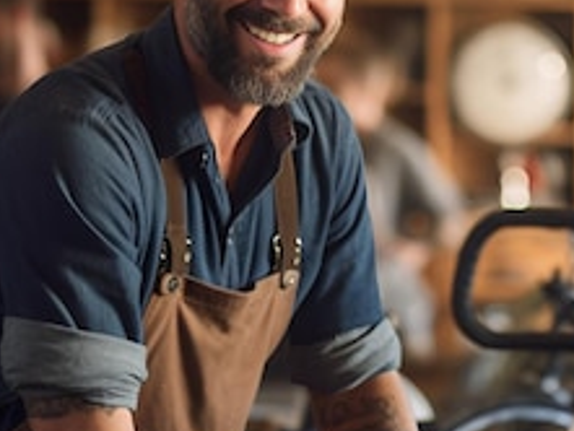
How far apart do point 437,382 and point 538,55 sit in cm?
175

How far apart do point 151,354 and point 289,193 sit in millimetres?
259

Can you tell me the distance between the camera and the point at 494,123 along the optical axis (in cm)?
914

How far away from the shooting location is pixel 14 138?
2.26 m

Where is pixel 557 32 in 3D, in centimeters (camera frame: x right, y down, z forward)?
(123, -84, 941)

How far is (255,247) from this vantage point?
2.52 meters

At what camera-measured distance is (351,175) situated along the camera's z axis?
2628 millimetres

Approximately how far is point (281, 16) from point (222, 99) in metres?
0.17

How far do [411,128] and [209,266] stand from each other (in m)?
6.91

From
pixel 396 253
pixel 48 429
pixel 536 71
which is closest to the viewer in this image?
pixel 48 429

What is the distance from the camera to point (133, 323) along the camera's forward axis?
7.40 ft

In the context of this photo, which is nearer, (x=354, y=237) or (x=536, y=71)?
(x=354, y=237)

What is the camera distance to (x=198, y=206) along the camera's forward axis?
8.04 feet

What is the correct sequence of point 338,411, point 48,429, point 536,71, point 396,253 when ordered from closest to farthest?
point 48,429
point 338,411
point 396,253
point 536,71

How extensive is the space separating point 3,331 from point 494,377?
3342mm

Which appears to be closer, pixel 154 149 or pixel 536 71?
pixel 154 149

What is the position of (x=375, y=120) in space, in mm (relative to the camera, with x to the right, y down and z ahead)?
(317, -340, 7414)

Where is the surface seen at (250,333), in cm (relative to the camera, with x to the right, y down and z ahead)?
(-4, 14, 251)

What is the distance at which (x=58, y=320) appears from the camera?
2180 millimetres

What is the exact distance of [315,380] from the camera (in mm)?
2617

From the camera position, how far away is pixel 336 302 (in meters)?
2.59

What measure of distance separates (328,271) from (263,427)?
2380 mm

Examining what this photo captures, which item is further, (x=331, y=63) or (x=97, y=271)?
(x=331, y=63)
